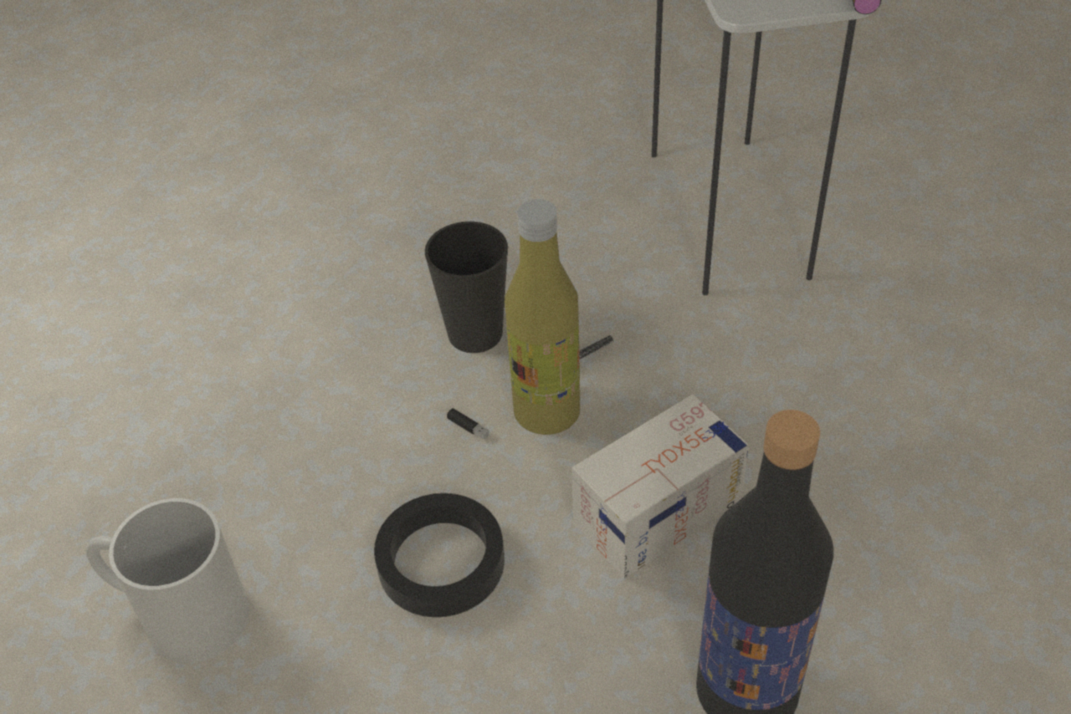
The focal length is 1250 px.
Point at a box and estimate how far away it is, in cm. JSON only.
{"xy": [658, 484], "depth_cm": 96.0}
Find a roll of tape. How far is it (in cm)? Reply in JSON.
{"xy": [446, 594], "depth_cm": 96.2}
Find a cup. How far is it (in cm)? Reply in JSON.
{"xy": [469, 294], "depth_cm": 109.8}
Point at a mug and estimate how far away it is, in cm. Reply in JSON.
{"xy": [166, 557], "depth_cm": 97.6}
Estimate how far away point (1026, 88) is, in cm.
141.2
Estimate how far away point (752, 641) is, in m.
0.806
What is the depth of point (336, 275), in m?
1.246
